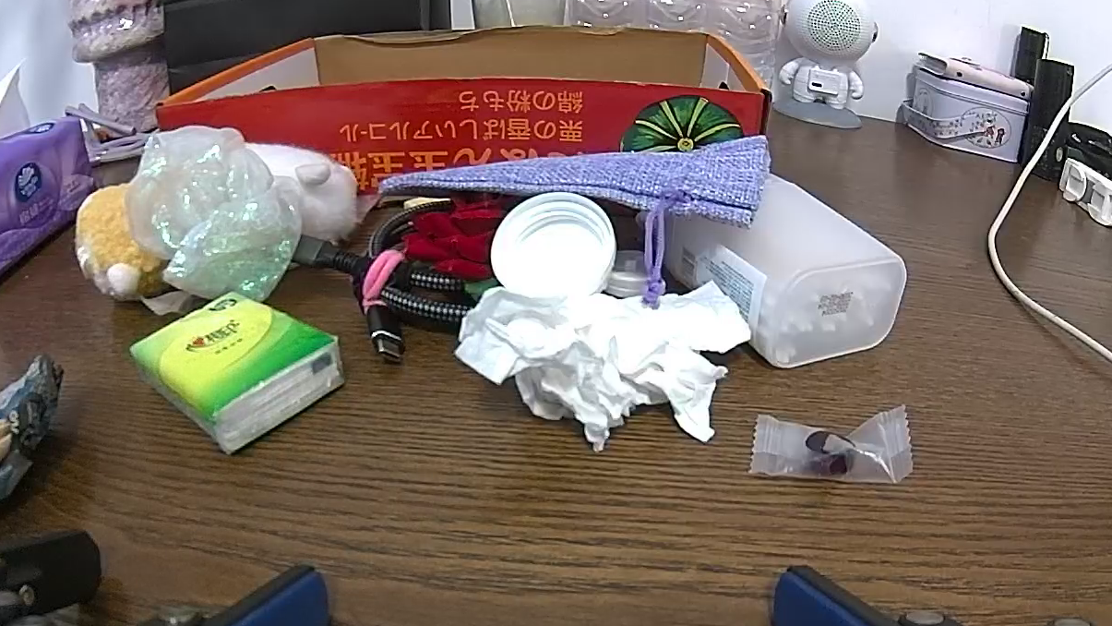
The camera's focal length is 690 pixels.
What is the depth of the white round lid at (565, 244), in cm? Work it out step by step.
Actual size: about 4.2 cm
Endpoints: (492, 243), (616, 246)
Apparent size = sqrt((616 - 492)^2 + (246 - 243)^2) = 124 px
Distance from the camera = focal length * actual size / apparent size = 690 * 4.2 / 124 = 23.4 cm
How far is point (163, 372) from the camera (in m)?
0.198
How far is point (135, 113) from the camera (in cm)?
54.8
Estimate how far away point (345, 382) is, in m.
0.226
